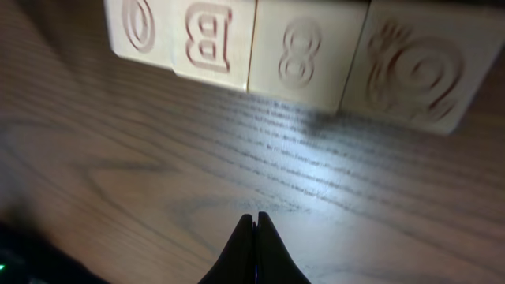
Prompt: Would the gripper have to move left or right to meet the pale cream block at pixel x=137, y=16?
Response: Left.

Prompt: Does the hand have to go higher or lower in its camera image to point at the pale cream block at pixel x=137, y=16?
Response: Up.

